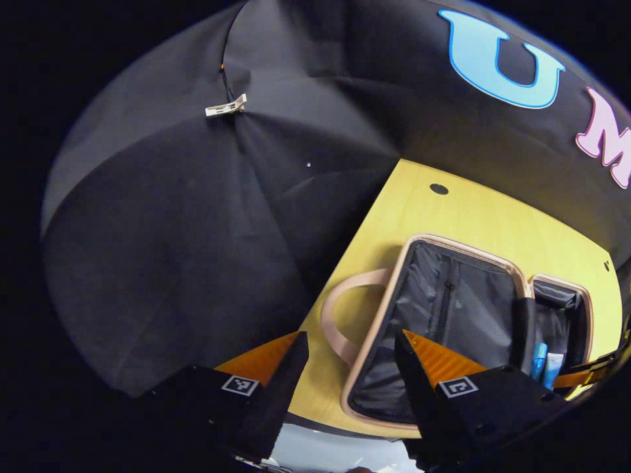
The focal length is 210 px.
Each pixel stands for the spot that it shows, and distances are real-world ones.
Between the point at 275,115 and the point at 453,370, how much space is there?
1.897ft

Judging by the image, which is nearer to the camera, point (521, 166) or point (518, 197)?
point (521, 166)

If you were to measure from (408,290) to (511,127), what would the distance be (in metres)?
0.532

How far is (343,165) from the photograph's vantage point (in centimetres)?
61.3

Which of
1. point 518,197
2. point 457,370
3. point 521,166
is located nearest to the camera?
point 457,370

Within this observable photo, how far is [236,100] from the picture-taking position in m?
0.339

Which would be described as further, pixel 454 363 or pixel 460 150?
pixel 460 150

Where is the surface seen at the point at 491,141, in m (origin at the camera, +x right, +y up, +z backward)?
(0.445, 0.300, -0.361)

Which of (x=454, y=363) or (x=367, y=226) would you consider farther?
(x=367, y=226)

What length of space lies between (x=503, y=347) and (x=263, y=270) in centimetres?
59.3

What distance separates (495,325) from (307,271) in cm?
59.6

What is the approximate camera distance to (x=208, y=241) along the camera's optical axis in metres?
0.469

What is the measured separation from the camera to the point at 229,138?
16.02 inches

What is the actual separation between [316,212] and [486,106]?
0.602m

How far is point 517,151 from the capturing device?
32.3 cm

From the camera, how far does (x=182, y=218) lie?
400mm

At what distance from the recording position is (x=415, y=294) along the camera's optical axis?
0.830 ft

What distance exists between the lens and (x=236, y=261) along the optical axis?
1.753 ft

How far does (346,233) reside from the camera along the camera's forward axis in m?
0.754

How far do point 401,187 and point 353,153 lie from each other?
0.630 feet

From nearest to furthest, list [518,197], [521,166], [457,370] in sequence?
[457,370], [521,166], [518,197]

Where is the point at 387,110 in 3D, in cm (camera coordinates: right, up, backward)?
(18.1, 41.3, -48.3)

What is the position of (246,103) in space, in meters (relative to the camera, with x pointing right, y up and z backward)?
(-0.181, 0.345, -0.383)
